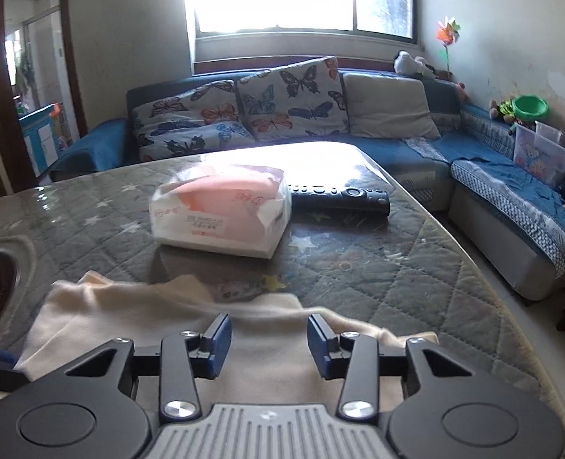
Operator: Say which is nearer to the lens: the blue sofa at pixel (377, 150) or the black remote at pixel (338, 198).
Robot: The black remote
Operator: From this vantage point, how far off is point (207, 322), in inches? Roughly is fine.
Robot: About 7 in
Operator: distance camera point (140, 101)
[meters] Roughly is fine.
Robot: About 1.62 m
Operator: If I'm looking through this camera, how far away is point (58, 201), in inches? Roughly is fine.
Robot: About 15 in
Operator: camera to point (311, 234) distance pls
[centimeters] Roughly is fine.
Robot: About 29 cm
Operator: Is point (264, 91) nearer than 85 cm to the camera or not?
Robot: No
